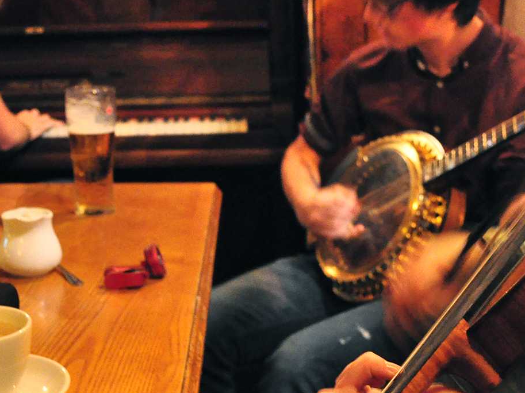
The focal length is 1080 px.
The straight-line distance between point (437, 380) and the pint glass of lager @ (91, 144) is 2.6 ft.
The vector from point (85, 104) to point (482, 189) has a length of 1.8 ft.
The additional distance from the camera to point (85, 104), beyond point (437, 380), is 2.2 ft.
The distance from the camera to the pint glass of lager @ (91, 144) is 4.5 ft.
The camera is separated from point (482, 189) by 4.9 ft.
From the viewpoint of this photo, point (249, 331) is 5.0 ft away.
